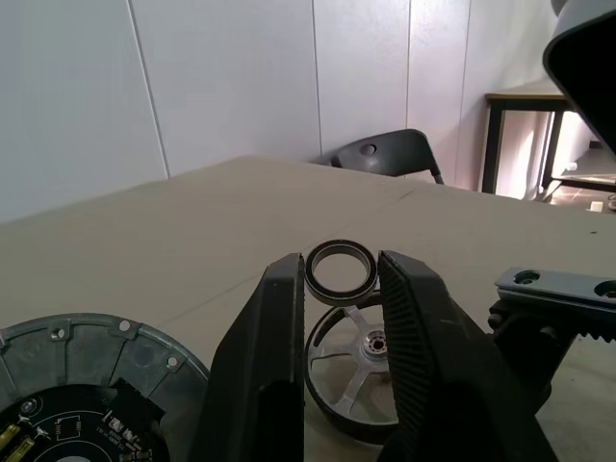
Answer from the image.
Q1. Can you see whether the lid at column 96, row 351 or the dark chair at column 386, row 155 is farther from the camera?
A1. dark chair

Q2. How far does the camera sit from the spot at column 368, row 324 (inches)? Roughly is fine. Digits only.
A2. 8

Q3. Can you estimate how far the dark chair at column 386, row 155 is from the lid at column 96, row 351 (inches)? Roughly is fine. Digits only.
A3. 37

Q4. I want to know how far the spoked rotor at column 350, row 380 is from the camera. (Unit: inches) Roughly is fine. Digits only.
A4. 7

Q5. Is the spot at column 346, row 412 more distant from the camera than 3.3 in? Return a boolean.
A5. True

